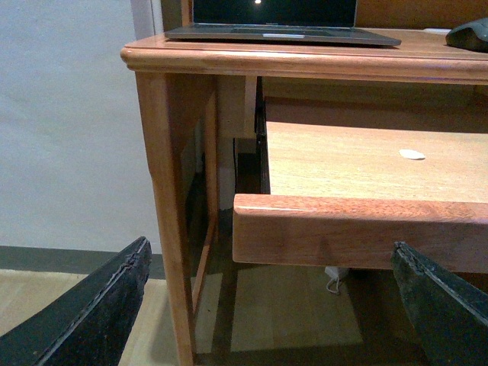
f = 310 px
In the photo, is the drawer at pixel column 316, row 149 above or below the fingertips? above
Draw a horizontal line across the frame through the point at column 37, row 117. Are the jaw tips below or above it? below
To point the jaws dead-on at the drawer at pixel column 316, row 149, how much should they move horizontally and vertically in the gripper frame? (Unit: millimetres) right by 64mm and down by 51mm
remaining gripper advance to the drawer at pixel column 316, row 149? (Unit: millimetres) 207mm
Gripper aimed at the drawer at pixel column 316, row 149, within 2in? no
